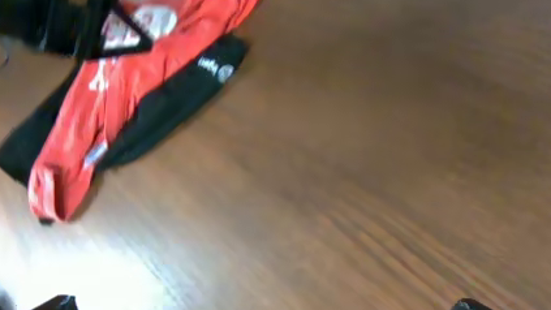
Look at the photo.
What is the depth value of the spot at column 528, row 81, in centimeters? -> Depth: 31.2 centimeters.
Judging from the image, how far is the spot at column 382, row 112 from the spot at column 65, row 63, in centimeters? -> Somewhere around 51.8 centimeters.
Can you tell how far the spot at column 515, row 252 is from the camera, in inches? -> Roughly 10.6 inches from the viewpoint.
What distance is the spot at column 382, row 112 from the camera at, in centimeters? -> About 35.7 centimeters from the camera.
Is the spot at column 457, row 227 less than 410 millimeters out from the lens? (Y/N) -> Y
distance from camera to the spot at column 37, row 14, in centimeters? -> I'd estimate 33.8 centimeters.
